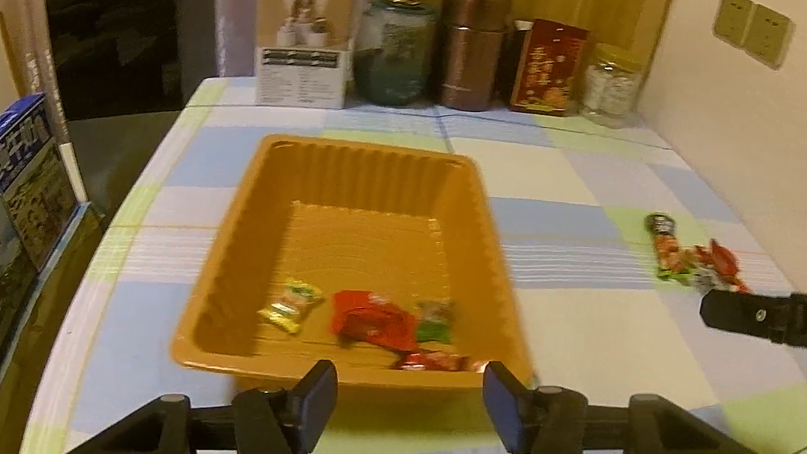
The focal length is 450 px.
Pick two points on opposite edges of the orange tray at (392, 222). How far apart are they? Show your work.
Physical size ≈ 20.8 cm
Edge pixels: (210, 253), (510, 287)
Size in pixels = sqrt((510 - 210)^2 + (287 - 253)^2) = 302 px
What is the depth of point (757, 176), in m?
0.527
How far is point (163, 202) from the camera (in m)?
0.413
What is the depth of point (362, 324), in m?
0.316
